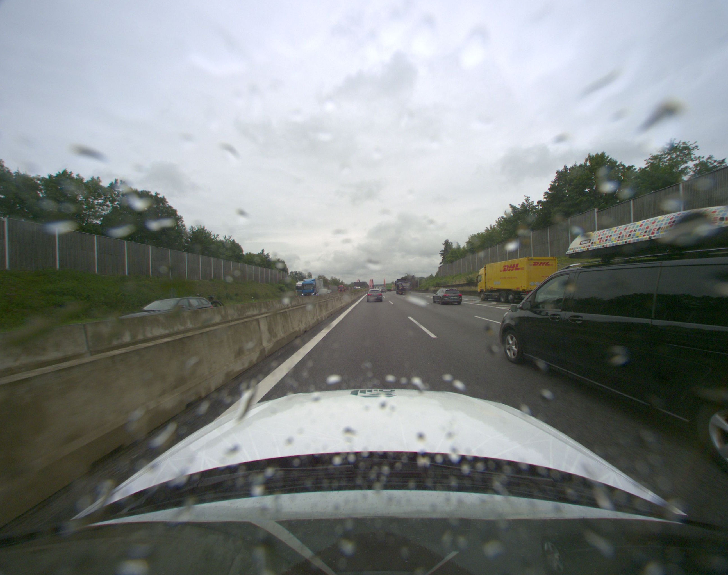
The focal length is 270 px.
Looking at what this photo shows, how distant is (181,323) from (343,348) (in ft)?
20.9

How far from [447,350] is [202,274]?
5937 centimetres

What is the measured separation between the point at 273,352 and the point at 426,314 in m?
10.7

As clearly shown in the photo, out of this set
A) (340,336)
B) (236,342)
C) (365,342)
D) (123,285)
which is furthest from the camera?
(123,285)

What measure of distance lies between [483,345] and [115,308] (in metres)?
35.8

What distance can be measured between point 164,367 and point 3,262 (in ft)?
125

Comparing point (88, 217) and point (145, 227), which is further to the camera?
point (145, 227)

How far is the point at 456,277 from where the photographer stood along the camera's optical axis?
73202mm

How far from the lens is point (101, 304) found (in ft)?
88.3

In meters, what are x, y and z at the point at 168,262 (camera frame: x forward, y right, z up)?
(45.33, -33.39, 3.85)

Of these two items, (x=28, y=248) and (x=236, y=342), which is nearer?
(x=236, y=342)

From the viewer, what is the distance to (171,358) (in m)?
3.44

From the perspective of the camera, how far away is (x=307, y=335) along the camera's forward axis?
873 cm

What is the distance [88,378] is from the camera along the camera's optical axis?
2450 millimetres

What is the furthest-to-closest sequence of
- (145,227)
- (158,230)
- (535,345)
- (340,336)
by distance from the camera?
(158,230), (145,227), (340,336), (535,345)

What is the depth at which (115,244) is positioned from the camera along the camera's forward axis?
36111 mm

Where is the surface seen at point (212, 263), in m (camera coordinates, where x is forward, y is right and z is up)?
(57.71, -33.21, 4.69)

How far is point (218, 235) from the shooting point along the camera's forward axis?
6872 cm

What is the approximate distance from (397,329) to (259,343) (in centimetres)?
504

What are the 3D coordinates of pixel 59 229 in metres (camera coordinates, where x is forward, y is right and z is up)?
(29.69, -33.72, 6.03)

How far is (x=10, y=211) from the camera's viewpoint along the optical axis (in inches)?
1161

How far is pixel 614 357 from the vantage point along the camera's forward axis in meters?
3.15

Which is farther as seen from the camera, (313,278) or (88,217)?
(313,278)
